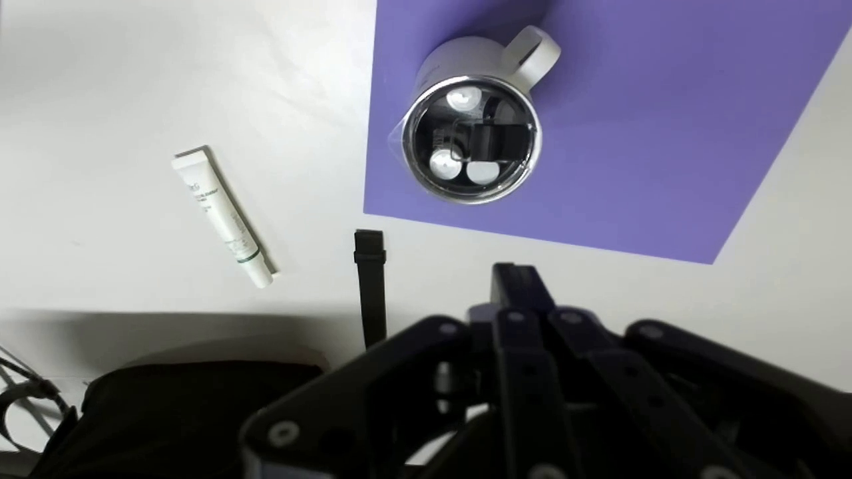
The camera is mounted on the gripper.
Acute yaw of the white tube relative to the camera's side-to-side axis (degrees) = 66
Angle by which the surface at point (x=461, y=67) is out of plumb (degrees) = 1
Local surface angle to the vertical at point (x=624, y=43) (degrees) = 90
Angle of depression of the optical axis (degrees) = 55
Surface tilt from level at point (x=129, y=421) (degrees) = 82
